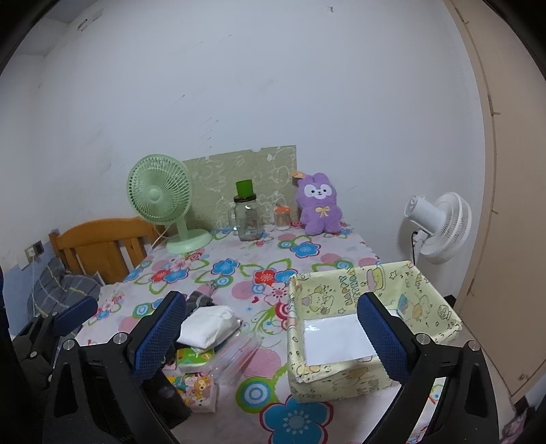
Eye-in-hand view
> How far are the point at (180, 377) and the point at (349, 332) from each other, in cm? Digits only.
25.5
> Can you tell how much farther the camera is from the point at (304, 160) than from the point at (349, 332), in cm? Digits only.
43.3
> What's nearer the camera in this picture, the point at (180, 377) or the point at (336, 162)?
point at (180, 377)
> Say which is nearer to the lens: the point at (281, 65) or the point at (354, 259).
point at (354, 259)
> Find the depth of the point at (325, 135). (Unit: cm) Digits only.
67.7
